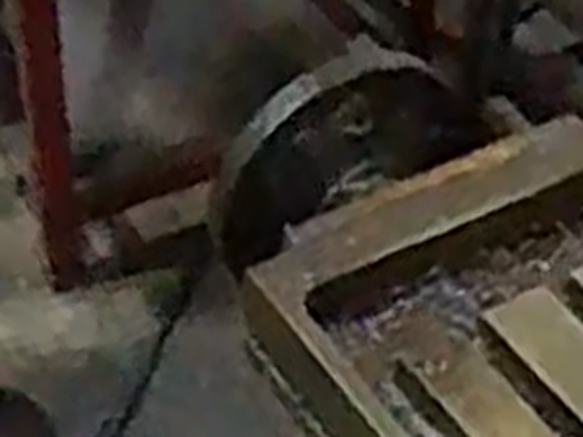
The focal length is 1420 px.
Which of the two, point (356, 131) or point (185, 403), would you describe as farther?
point (185, 403)

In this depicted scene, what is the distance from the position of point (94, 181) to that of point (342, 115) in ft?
3.770

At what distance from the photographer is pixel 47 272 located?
6.289ft

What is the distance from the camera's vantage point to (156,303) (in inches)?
70.80

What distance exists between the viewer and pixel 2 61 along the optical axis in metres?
2.020

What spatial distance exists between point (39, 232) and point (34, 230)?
0.044ft

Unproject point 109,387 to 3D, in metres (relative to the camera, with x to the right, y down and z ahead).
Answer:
(-0.224, 0.208, 1.751)

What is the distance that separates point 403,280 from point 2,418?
1.158m

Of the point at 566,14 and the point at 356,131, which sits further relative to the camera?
the point at 566,14

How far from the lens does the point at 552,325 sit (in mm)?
634

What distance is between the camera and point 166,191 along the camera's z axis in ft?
6.157

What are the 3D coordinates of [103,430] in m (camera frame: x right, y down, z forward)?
(-0.225, 0.254, 1.706)

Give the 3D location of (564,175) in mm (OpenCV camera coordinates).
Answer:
(137, -22, 717)

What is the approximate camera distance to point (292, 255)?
25.80 inches

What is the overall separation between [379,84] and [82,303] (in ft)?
3.731

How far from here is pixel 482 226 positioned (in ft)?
2.257

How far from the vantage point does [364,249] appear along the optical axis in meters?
0.666

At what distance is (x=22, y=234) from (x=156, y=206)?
0.206 metres

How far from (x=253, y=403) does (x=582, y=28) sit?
631 mm

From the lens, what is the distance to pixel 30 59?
1.868m
